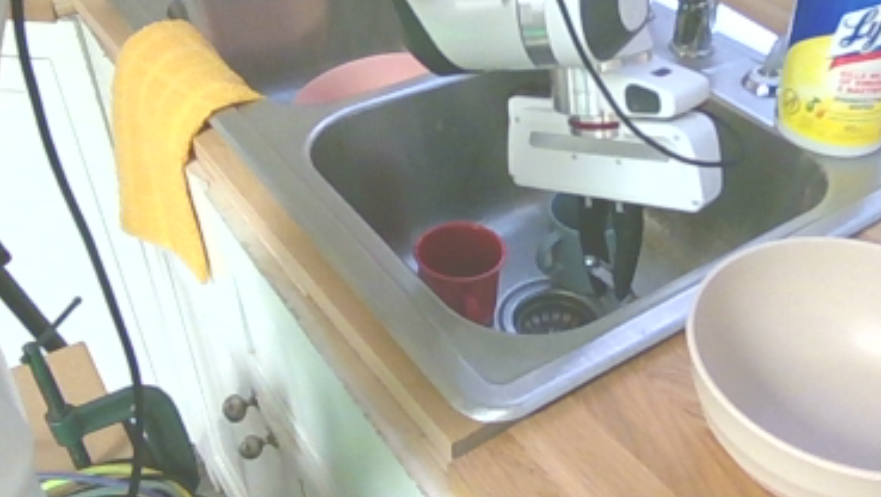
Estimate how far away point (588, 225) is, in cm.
83.1
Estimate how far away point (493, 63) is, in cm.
69.0
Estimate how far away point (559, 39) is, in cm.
65.1
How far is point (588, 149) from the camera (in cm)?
80.0
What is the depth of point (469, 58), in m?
0.691
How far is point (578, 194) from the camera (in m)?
0.827
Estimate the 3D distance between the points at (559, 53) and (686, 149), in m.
0.137
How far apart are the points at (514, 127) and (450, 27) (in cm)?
18.2
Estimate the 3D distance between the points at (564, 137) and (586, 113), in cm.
5.9
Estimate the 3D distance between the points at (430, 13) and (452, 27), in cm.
1.8
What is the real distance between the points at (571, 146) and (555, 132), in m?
0.020
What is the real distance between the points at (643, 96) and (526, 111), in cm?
13.3
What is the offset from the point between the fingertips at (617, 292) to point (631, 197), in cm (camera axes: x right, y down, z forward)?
0.4, -8.6, -6.5
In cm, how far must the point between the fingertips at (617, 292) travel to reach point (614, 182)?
11.5
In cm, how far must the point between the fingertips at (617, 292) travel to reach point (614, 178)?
11.9
